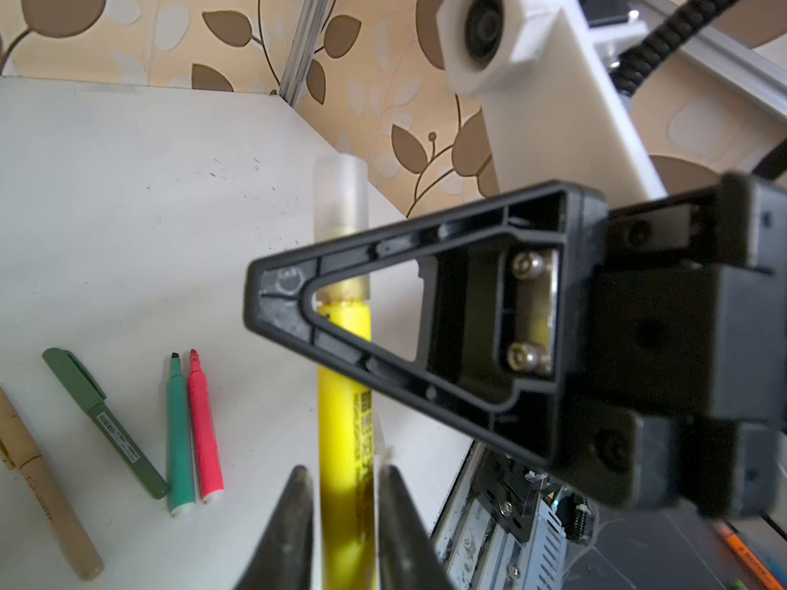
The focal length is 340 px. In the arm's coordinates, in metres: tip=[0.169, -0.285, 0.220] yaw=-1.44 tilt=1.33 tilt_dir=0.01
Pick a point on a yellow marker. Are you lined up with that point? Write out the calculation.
Yellow marker: at (343, 421)
Spot straight below the gripper: (346, 483)
Error right in the image ≈ -0.009 m
Error up in the image ≈ 0.007 m
Image right, in the arm's axes = (cos(yaw), sin(yaw)) = (cos(-1.44), sin(-1.44)) = (0.130, -0.991)
Image up, in the arm's axes = (-sin(yaw), cos(yaw)) = (0.991, 0.130)
Move = error right × image right + error up × image up = -0.009 × (0.130, -0.991) + 0.007 × (0.991, 0.130) = (0.006, 0.010) m
Goal = tip + move = (0.169, -0.285) + (0.006, 0.010) = (0.175, -0.275) m
Length of the move = √(0.006² + 0.010²) = 0.012 m
Lined up (within 0.02 m)? 0.012 < 0.02, so yes
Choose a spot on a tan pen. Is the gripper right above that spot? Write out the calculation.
Tan pen: at (36, 478)
Spot straight below the gripper: (346, 483)
Error right in the image ≈ -0.120 m
Error up in the image ≈ 0.046 m
Image right, in the arm's axes = (cos(yaw), sin(yaw)) = (cos(-1.44), sin(-1.44)) = (0.130, -0.991)
Image up, in the arm's axes = (-sin(yaw), cos(yaw)) = (0.991, 0.130)
Move = error right × image right + error up × image up = -0.120 × (0.130, -0.991) + 0.046 × (0.991, 0.130) = (0.030, 0.125) m
Goal = tip + move = (0.169, -0.285) + (0.030, 0.125) = (0.199, -0.160) m
Length of the move = √(0.030² + 0.125²) = 0.129 m
Lined up (within 0.02 m)? 0.129 ≥ 0.02, so no
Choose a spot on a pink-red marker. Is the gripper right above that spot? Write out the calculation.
Pink-red marker: at (203, 436)
Spot straight below the gripper: (346, 483)
Error right in the image ≈ -0.031 m
Error up in the image ≈ 0.089 m
Image right, in the arm's axes = (cos(yaw), sin(yaw)) = (cos(-1.44), sin(-1.44)) = (0.130, -0.991)
Image up, in the arm's axes = (-sin(yaw), cos(yaw)) = (0.991, 0.130)
Move = error right × image right + error up × image up = -0.031 × (0.130, -0.991) + 0.089 × (0.991, 0.130) = (0.084, 0.042) m
Goal = tip + move = (0.169, -0.285) + (0.084, 0.042) = (0.253, -0.243) m
Length of the move = √(0.084² + 0.042²) = 0.094 m
Lined up (within 0.02 m)? 0.094 ≥ 0.02, so no
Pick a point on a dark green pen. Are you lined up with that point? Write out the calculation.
Dark green pen: at (104, 421)
Spot straight below the gripper: (346, 483)
Error right in the image ≈ -0.100 m
Error up in the image ≈ 0.085 m
Image right, in the arm's axes = (cos(yaw), sin(yaw)) = (cos(-1.44), sin(-1.44)) = (0.130, -0.991)
Image up, in the arm's axes = (-sin(yaw), cos(yaw)) = (0.991, 0.130)
Move = error right × image right + error up × image up = -0.100 × (0.130, -0.991) + 0.085 × (0.991, 0.130) = (0.071, 0.110) m
Goal = tip + move = (0.169, -0.285) + (0.071, 0.110) = (0.240, -0.175) m
Length of the move = √(0.071² + 0.110²) = 0.131 m
Lined up (within 0.02 m)? 0.131 ≥ 0.02, so no
